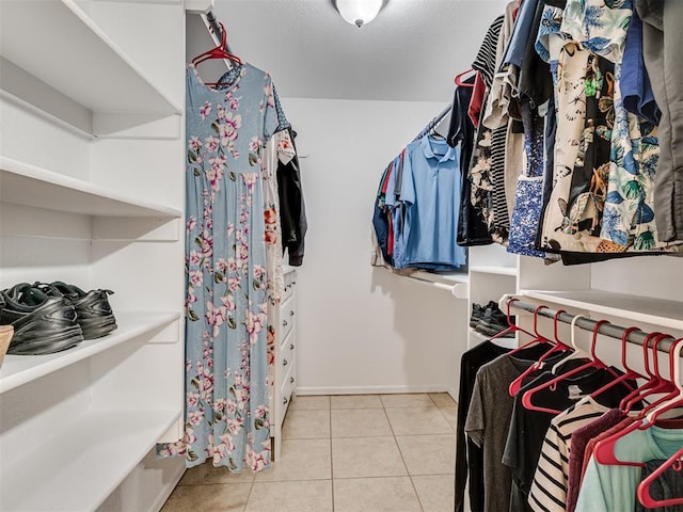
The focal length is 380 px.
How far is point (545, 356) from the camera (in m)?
0.987
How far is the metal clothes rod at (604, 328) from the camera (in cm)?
88.4
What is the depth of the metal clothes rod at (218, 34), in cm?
150.8
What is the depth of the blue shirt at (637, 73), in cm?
61.4
